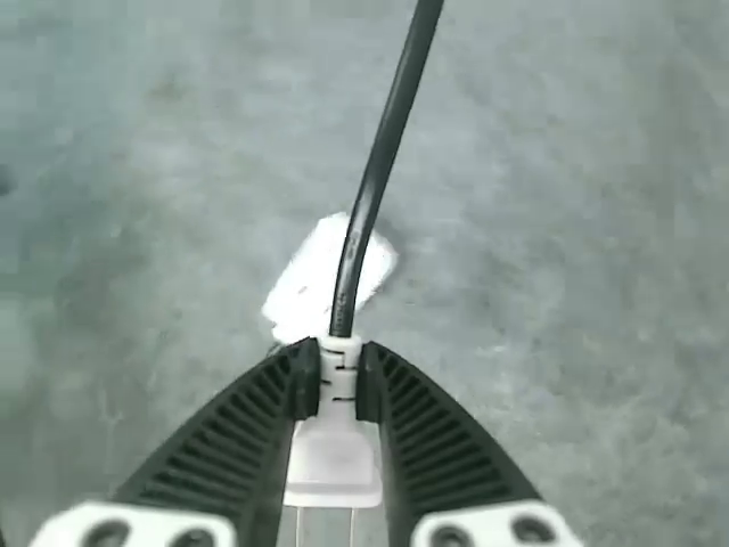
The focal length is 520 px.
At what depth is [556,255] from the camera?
219 mm

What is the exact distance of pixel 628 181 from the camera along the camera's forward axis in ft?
0.702

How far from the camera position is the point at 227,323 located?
227mm

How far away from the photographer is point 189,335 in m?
0.228

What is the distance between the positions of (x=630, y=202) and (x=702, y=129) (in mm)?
40

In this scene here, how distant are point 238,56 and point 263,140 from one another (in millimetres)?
35

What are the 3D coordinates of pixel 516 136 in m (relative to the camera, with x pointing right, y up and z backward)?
(0.065, 0.054, -0.213)

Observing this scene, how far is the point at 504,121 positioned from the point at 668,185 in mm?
72

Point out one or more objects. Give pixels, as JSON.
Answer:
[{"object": "corded plug", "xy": [330, 456]}]

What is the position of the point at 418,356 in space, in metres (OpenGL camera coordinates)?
(0.026, -0.038, -0.226)

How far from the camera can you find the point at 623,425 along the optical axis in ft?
0.746

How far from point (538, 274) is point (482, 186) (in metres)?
0.044

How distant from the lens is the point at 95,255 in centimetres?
22.5

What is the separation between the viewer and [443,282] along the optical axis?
222 millimetres

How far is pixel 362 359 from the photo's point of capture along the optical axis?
125mm
